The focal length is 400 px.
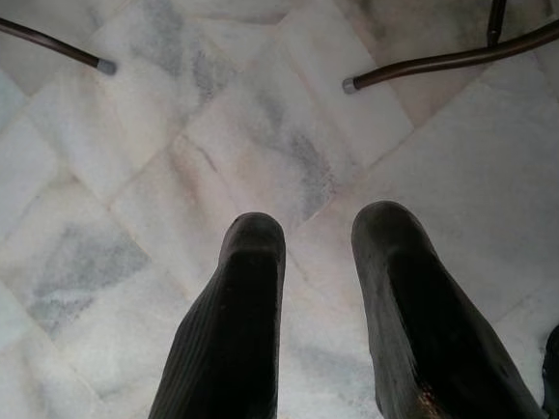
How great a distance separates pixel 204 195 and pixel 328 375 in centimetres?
35.5

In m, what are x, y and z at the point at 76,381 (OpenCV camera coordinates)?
(-0.354, 0.301, 0.695)

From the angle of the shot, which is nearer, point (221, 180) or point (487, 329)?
point (487, 329)

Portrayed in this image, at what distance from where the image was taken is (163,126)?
69.5 centimetres

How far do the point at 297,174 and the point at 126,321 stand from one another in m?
0.388

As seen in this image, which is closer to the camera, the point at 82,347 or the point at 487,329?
the point at 487,329

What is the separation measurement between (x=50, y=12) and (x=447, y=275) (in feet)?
3.028

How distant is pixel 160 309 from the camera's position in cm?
67.5

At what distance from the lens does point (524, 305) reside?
0.557 m

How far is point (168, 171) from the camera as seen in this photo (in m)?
0.689

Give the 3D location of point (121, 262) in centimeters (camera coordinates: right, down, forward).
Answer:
(-27.6, 9.2, 69.5)

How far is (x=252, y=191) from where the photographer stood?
2.166 ft

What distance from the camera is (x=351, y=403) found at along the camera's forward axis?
0.600m

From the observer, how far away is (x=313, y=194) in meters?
0.642

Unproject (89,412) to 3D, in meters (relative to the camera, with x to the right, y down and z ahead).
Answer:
(-0.328, 0.351, 0.686)

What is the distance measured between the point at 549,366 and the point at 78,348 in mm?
751

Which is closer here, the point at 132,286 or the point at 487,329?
the point at 487,329

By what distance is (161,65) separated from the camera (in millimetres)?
701

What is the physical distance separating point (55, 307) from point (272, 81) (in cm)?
55.4

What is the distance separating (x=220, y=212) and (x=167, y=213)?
0.095 m

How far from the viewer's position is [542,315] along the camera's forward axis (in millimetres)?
551
